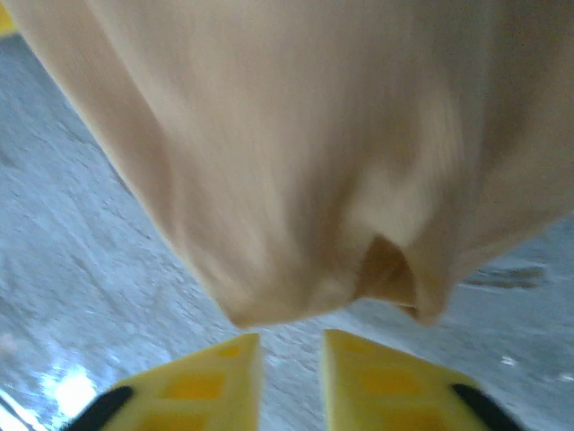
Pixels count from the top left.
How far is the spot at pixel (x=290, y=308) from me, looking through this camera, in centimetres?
About 11.3 centimetres.

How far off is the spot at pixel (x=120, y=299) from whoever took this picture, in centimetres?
Somewhere near 16.1 centimetres.

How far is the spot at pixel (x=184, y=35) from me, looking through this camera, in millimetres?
Approximately 107 millimetres.

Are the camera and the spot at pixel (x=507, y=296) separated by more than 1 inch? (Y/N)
Y

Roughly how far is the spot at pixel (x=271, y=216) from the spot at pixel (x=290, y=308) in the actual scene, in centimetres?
I get 3.0 centimetres.

